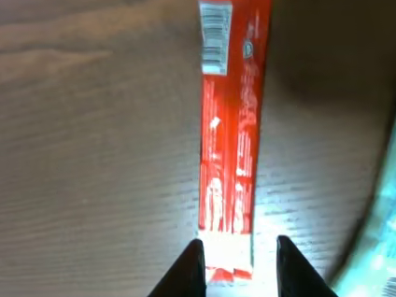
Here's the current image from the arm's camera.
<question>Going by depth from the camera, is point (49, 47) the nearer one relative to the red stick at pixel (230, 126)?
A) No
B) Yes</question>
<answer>A</answer>
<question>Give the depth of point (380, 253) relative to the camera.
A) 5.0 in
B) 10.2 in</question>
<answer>A</answer>
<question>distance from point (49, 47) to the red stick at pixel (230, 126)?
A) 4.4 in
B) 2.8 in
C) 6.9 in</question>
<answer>A</answer>
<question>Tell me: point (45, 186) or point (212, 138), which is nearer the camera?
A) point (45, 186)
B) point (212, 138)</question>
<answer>B</answer>
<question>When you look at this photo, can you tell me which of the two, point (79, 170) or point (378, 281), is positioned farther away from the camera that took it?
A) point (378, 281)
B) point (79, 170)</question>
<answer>B</answer>
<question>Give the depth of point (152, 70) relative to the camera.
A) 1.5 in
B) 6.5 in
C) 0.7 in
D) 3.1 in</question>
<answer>B</answer>
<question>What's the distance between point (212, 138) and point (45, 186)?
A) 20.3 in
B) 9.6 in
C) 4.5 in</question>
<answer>C</answer>
